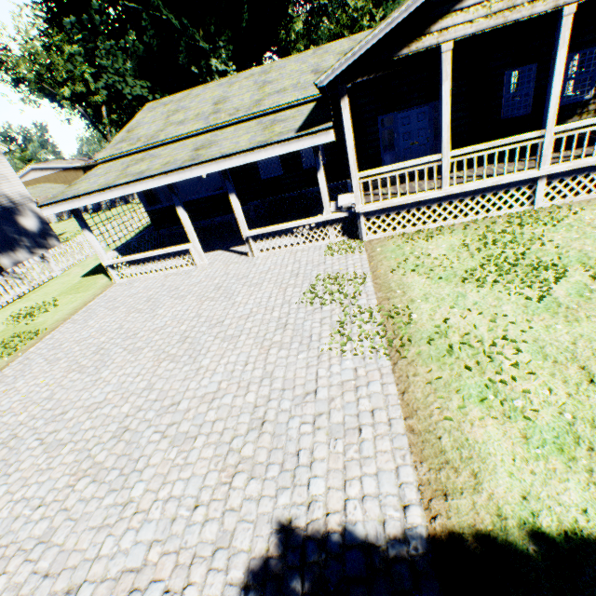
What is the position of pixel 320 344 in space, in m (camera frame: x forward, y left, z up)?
(5.83, -0.45, -0.90)

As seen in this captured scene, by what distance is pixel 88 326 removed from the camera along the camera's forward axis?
919 centimetres

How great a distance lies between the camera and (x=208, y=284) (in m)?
9.78

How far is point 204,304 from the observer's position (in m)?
8.59

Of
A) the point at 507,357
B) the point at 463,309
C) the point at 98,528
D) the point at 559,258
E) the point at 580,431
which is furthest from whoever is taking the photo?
the point at 559,258

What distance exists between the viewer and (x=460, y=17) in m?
6.78

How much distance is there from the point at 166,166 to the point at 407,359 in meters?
9.29

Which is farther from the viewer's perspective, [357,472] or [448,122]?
[448,122]

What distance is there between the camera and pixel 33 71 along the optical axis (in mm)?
28766

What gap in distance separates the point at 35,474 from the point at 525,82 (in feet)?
81.0

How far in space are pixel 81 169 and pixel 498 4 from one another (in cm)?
6889

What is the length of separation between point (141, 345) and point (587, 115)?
1752 cm

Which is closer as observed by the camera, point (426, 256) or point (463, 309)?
point (463, 309)

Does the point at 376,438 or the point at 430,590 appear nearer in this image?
the point at 430,590

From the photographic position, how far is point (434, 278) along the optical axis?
270 inches

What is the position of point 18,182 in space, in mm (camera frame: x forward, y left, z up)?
(20391, 19148, 7933)

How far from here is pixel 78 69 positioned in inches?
1106

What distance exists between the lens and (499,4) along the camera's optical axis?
6.61 m

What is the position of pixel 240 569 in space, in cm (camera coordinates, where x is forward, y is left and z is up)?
(307, 59, -279)

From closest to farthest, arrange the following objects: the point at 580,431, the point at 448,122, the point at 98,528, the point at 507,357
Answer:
the point at 580,431, the point at 98,528, the point at 507,357, the point at 448,122

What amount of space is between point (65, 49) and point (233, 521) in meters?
39.9

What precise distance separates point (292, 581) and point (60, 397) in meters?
6.15

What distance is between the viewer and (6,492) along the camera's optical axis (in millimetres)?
4594
